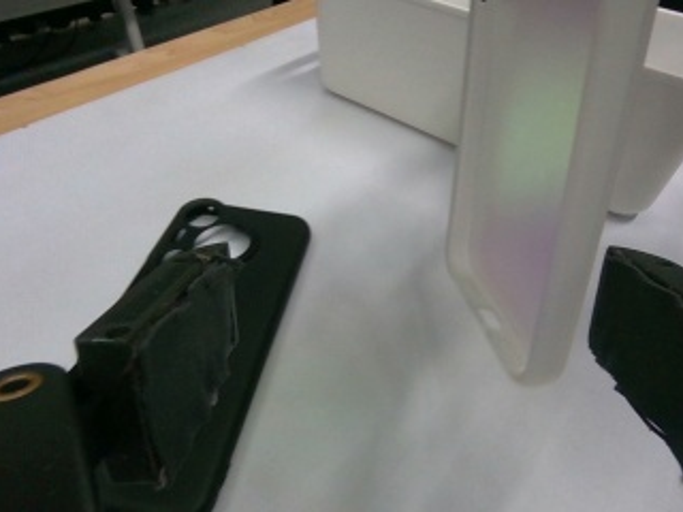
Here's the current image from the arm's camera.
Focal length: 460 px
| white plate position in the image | No white plate in view |
| farther from viewpoint point (440, 301) vs point (348, 58) | Point (348, 58) |
| point (596, 391) distance from viewpoint | 0.205 m |
